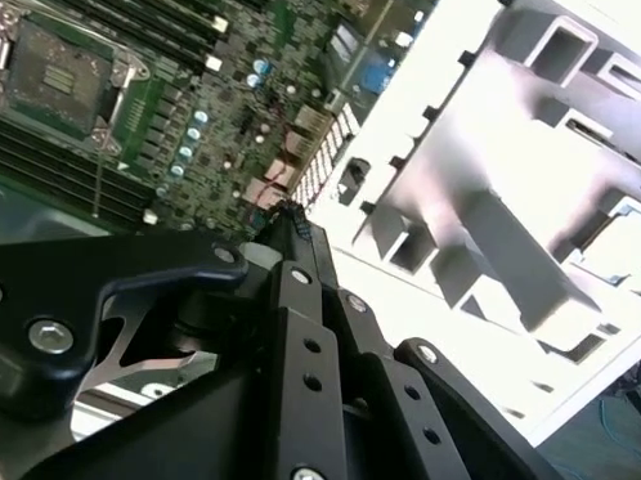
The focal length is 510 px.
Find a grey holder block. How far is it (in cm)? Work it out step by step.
Position in the image: (550, 44)
Edge pixels: (515, 22), (582, 65)
Apparent size = sqrt((582 - 515)**2 + (65 - 22)**2) = 80 px
Real size ~ 4.9 cm
Distance from the camera = focal length * real size / apparent size = 510 * 4.9 / 80 = 31.2 cm
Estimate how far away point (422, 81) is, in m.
0.177
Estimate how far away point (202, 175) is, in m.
0.358
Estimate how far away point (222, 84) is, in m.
0.325
